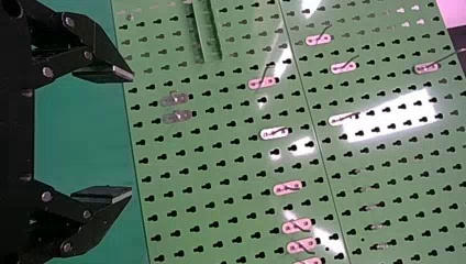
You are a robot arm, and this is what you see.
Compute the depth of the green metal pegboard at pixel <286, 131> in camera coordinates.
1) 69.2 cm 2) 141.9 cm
1
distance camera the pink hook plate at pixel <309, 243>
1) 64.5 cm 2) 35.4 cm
1
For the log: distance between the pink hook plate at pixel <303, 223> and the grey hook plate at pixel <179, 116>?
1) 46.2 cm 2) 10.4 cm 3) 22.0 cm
1
